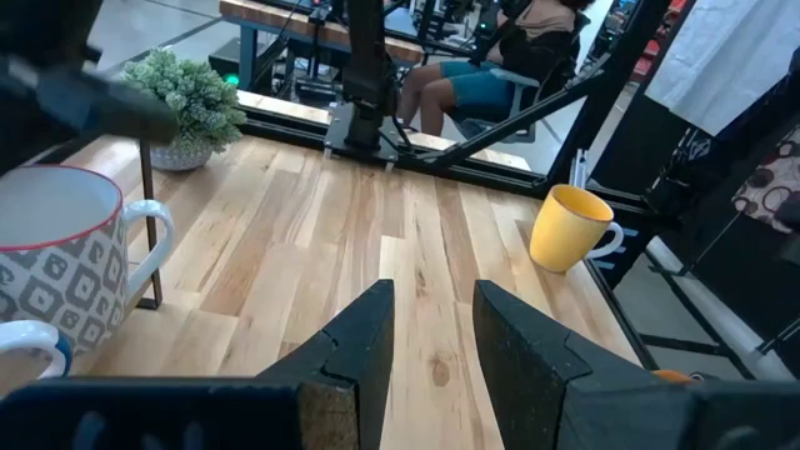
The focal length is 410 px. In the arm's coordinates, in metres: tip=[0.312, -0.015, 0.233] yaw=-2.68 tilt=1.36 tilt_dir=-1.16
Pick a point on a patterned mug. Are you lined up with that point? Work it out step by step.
Patterned mug: pixel (68, 286)
Where the gripper would land, going straight down: below the picture
Error right in the picture ≈ -0.180 m
Error up in the picture ≈ 0.093 m
Picture right, in the arm's axes = (cos(yaw), sin(yaw)) = (cos(-2.68), sin(-2.68)) = (-0.895, -0.445)
Picture up, in the arm's axes = (-sin(yaw), cos(yaw)) = (0.445, -0.895)
Move = error right × picture right + error up × picture up = -0.180 × (-0.895, -0.445) + 0.093 × (0.445, -0.895) = (0.202, -0.003) m
Goal = tip + move = (0.312, -0.015) + (0.202, -0.003) = (0.514, -0.018) m
Length of the move = √(0.202² + (-0.003)²) = 0.202 m
Lined up (within 0.02 m)? 0.202 ≥ 0.02, so no
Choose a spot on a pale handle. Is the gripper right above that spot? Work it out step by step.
Pale handle: pixel (143, 208)
Where the gripper would land, going straight down: below the picture
Error right in the picture ≈ -0.163 m
Error up in the picture ≈ 0.145 m
Picture right, in the arm's axes = (cos(yaw), sin(yaw)) = (cos(-2.68), sin(-2.68)) = (-0.895, -0.445)
Picture up, in the arm's axes = (-sin(yaw), cos(yaw)) = (0.445, -0.895)
Move = error right × picture right + error up × picture up = -0.163 × (-0.895, -0.445) + 0.145 × (0.445, -0.895) = (0.210, -0.057) m
Goal = tip + move = (0.312, -0.015) + (0.210, -0.057) = (0.522, -0.072) m
Length of the move = √(0.210² + (-0.057)²) = 0.218 m
Lined up (within 0.02 m)? 0.218 ≥ 0.02, so no
